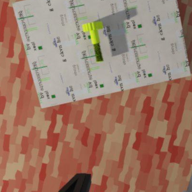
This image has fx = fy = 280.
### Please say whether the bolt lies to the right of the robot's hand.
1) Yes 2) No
2) No

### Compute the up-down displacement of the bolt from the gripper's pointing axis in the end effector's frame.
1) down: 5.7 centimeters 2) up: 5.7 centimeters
2) up: 5.7 centimeters

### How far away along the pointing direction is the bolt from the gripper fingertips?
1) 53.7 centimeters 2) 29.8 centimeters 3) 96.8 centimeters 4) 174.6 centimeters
2) 29.8 centimeters

